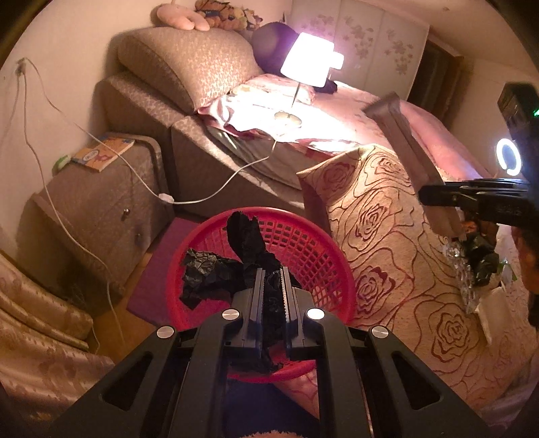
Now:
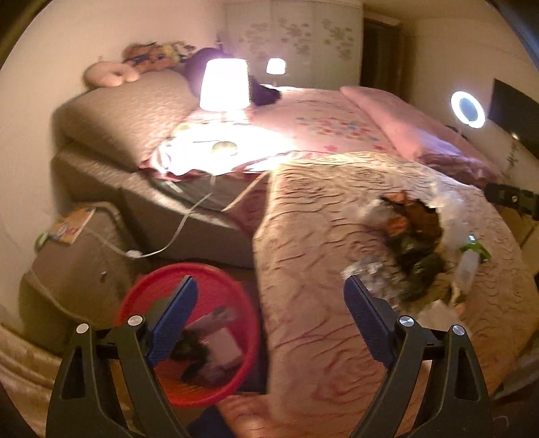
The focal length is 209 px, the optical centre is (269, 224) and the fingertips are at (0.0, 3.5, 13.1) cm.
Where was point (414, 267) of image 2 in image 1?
[481, 260]
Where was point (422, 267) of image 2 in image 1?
[487, 261]
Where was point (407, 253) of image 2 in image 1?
[478, 247]
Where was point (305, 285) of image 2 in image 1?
[419, 251]
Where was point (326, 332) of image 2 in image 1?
[435, 295]
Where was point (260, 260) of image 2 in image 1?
[348, 227]
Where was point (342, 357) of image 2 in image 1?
[444, 319]
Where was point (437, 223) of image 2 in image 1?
[496, 233]
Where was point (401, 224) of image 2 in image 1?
[472, 225]
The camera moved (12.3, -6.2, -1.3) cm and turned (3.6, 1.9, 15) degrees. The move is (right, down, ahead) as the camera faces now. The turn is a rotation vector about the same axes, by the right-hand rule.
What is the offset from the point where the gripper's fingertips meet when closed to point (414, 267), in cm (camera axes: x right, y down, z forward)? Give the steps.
Same point in image 1: (481, 260)
Lens distortion: too large to triangulate
Depth ≈ 17.9 cm
Right of the camera ≈ 15.4 cm
Down from the camera ≈ 4.6 cm
Offset = (right, down, depth) - fingertips = (15.4, 4.6, 17.9) - (0.0, 3.5, 13.1) = (15.4, 1.1, 4.8) cm
If I closed now, would that point be between the fingertips? no
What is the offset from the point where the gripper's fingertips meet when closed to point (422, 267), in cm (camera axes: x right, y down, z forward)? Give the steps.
Same point in image 1: (487, 261)
Lens distortion: too large to triangulate
Depth ≈ 17.0 cm
Right of the camera ≈ 15.9 cm
Down from the camera ≈ 4.5 cm
Offset = (right, down, depth) - fingertips = (15.9, 4.5, 17.0) - (0.0, 3.5, 13.1) = (15.9, 1.0, 3.9) cm
If I closed now, would that point be between the fingertips? no
